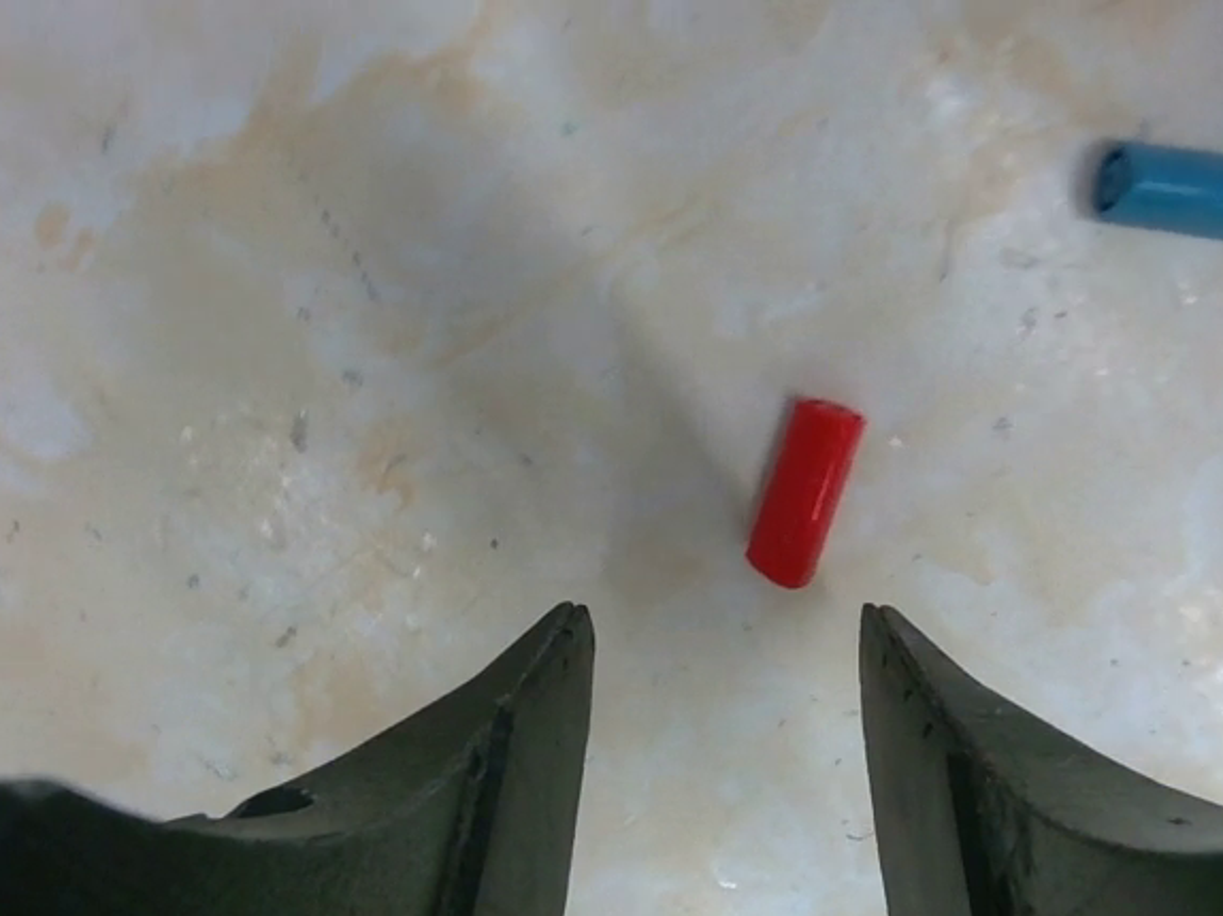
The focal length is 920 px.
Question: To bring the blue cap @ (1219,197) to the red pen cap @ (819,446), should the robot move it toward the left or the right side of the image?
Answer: left

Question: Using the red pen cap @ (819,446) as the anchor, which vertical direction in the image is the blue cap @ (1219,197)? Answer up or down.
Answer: up

